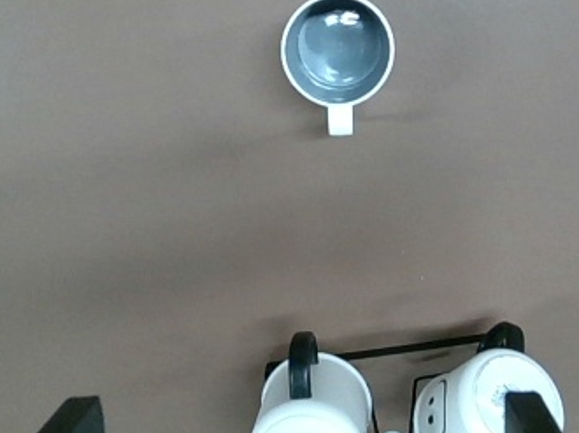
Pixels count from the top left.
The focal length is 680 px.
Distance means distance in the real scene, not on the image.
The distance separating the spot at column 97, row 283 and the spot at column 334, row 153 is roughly 256 mm.
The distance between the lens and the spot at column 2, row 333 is 688 mm.
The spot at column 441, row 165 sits 593 mm from the camera.
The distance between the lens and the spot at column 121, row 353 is 681 mm.
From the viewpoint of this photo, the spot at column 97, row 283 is 661 mm away.
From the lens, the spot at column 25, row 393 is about 705 mm away.
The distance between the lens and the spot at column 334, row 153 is 600 mm.
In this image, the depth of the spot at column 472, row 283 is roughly 622 mm.
